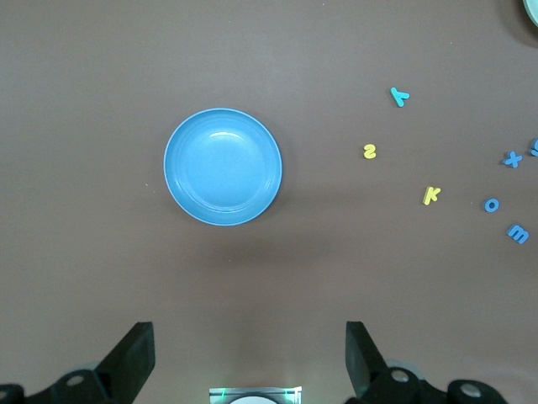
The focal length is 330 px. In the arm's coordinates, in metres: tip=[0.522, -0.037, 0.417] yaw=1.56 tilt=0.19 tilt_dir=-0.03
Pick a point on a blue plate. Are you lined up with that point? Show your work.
Blue plate: pixel (223, 162)
Going straight down, the gripper lands at: (265, 175)
Gap right in the image: about -0.072 m
Gap up in the image: about 0.025 m
Image right, in the arm's axes = (cos(yaw), sin(yaw)) = (cos(1.56), sin(1.56)) = (0.011, 1.000)
Image up, in the arm's axes = (-sin(yaw), cos(yaw)) = (-1.000, 0.011)
Move = gap right * image right + gap up * image up = -0.072 * (0.011, 1.000) + 0.025 * (-1.000, 0.011) = (-0.026, -0.072) m
Target = tip + move = (0.522, -0.037) + (-0.026, -0.072) = (0.496, -0.109) m
Distance to move = sqrt((-0.026)^2 + (-0.072)^2) = 0.077 m
Lined up (within 0.02 m)? 0.077 >= 0.02, so no
